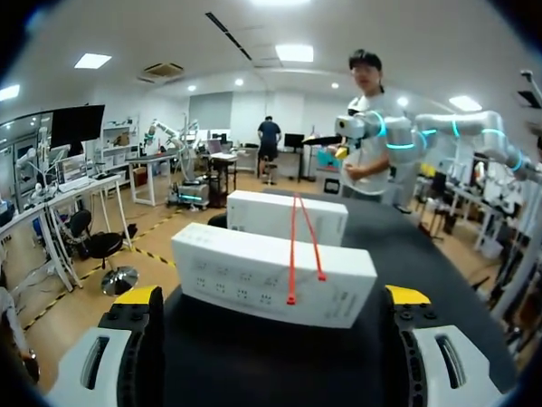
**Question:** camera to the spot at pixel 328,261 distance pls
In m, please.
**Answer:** 0.22m

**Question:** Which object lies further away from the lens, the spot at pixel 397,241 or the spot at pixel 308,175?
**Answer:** the spot at pixel 308,175

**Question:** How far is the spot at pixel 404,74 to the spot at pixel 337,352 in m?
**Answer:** 4.02m

